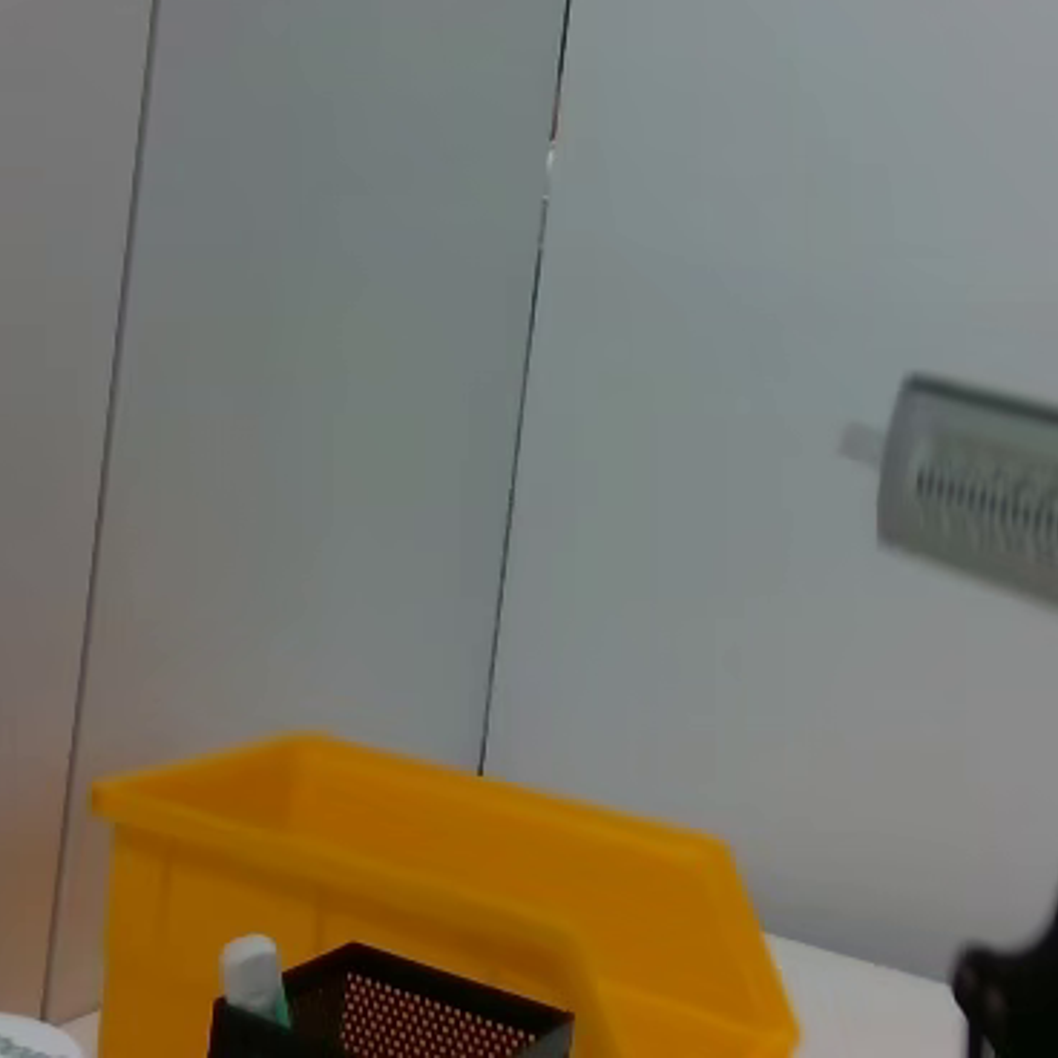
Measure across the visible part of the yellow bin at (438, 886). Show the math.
Physical size: about 22.5 cm
Edge pixels: (107, 897), (746, 897)
Apparent size = 746 - 107 = 639 px
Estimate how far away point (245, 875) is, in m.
0.578
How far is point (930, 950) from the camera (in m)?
0.940
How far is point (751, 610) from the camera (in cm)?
99.3
